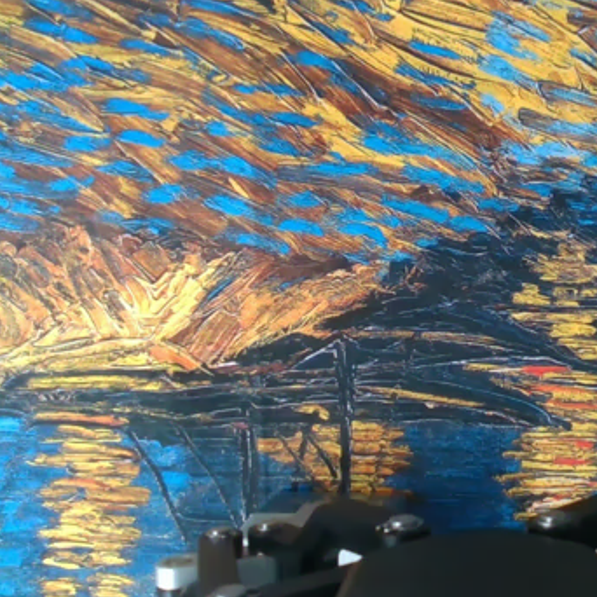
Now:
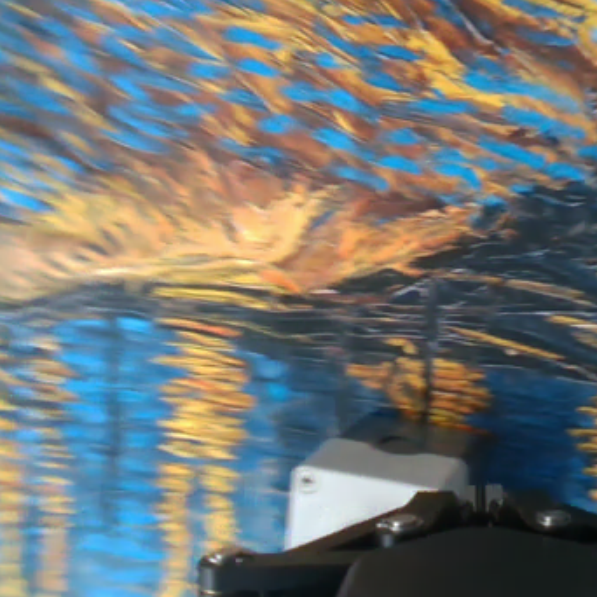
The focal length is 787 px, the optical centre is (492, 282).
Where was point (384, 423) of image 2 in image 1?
[301, 497]
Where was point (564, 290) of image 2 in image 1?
[477, 337]
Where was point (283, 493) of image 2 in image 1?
hidden
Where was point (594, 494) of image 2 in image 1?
hidden
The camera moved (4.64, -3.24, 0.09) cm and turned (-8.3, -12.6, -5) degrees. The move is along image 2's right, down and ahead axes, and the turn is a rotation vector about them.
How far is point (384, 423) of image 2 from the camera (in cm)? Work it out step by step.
In image 1: (301, 497)
Lens distortion: small
Corrected for the turn = (301, 497) rotated by (8.3, 12.6, 5) degrees = (468, 365)
Parallax in x = 468 - 384 = 84 px
Pixels from centre = 468 - 492 = -24 px
Depth = (focal length × move right - pixels from centre × move ahead) / parallax = (787 × 4.64 - (-24) × 0.09) / 84 = (3651.68 - (-2.16)) / 84 = 3653.84 / 84 = 43.5 cm
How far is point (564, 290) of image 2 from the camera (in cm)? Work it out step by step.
In image 1: (477, 337)
Lens distortion: small
Corrected for the turn = (477, 337) rotated by (8.3, 12.6, 5) degrees = (653, 229)
Parallax in x = 653 - 564 = 89 px
Pixels from centre = 653 - 492 = 161 px
Depth = (focal length × move right - pixels from centre × move ahead) / parallax = (787 × 4.64 - 161 × 0.09) / 89 = (3651.68 - 14.49) / 89 = 3637.19 / 89 = 40.9 cm
